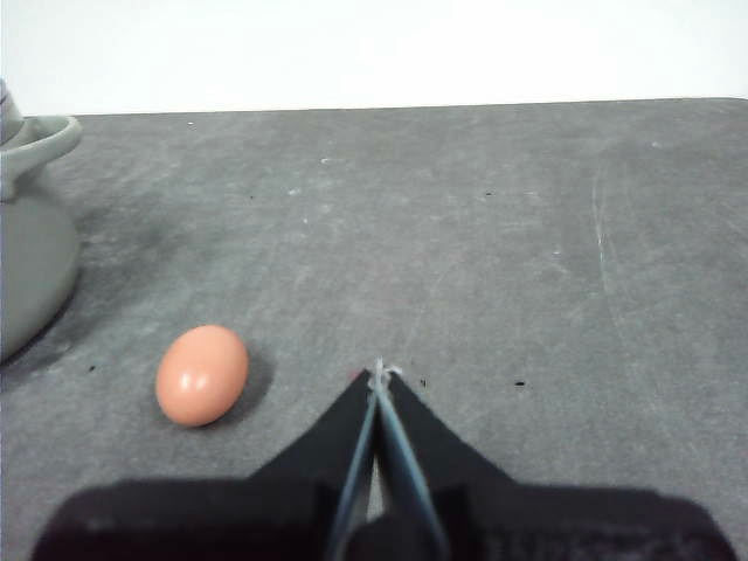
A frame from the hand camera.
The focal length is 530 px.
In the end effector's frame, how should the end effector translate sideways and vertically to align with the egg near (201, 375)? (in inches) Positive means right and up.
[-3.5, -2.6]
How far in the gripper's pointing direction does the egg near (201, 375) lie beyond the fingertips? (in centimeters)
10.9
